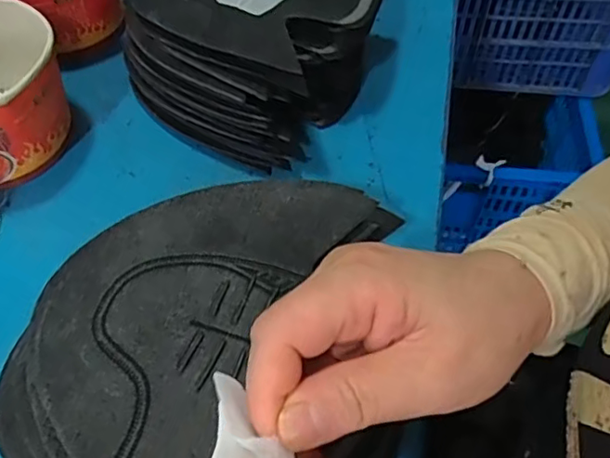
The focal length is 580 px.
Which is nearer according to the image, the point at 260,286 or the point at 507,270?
the point at 507,270

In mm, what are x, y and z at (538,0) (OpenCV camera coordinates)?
(349, -341, 868)

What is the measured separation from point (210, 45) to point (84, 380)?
20.8 cm

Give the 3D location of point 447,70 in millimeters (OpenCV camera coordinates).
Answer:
(114, -128, 469)

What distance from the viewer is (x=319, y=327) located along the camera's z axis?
0.197 metres

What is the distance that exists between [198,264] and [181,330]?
0.125 ft

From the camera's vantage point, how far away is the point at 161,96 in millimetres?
408

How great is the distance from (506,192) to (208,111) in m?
0.725

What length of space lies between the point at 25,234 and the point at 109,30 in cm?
19.3

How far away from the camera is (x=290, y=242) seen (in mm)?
317

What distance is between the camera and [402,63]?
1.556ft

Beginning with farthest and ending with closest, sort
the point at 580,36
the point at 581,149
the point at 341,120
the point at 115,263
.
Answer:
the point at 581,149 > the point at 580,36 > the point at 341,120 > the point at 115,263

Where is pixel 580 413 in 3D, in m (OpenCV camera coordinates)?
(0.109, 0.073, 0.241)

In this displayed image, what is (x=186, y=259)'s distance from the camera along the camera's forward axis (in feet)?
1.025

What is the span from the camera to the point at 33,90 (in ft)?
1.176

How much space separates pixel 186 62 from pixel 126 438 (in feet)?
0.762

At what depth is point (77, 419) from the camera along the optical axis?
0.266 meters

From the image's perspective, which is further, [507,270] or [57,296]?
[57,296]

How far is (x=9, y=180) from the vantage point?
0.392m

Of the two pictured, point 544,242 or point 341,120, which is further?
point 341,120

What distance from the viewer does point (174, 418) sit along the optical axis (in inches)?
10.53

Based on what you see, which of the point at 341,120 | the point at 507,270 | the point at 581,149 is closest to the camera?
the point at 507,270

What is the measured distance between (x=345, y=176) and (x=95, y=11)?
24.3cm
